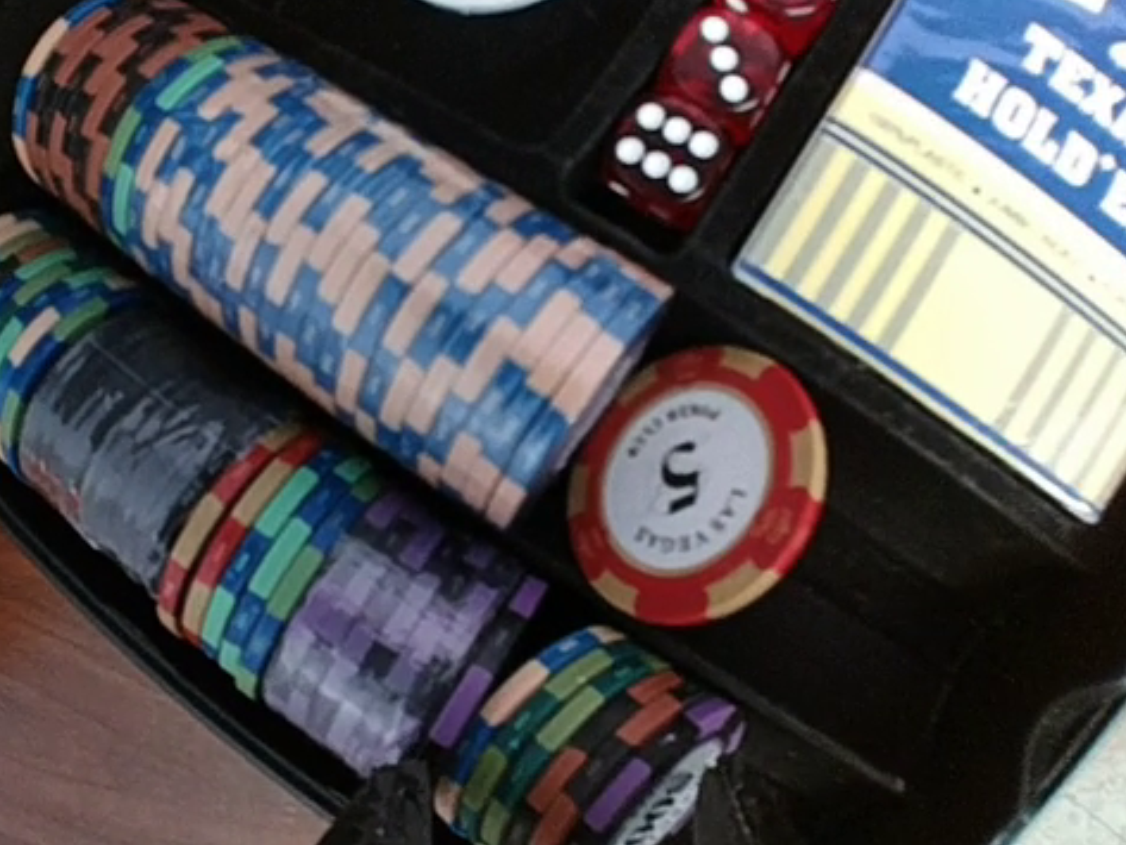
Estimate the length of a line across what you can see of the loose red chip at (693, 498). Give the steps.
Actual size ≈ 3.9 cm
Endpoints: (621, 607), (781, 368)
Size in pixels = √((781 - 621)² + (607 - 368)²) = 288 px
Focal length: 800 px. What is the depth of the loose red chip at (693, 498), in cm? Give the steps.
Distance = focal length × actual size / size in pixels = 800 × 3.9 / 288 = 10.8 cm
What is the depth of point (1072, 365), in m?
0.10
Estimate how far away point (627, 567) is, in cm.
10.8
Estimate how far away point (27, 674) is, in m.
0.16
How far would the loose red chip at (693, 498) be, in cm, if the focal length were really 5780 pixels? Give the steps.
Distance = focal length × actual size / size in pixels = 5780 × 3.9 / 288 = 78.3 cm
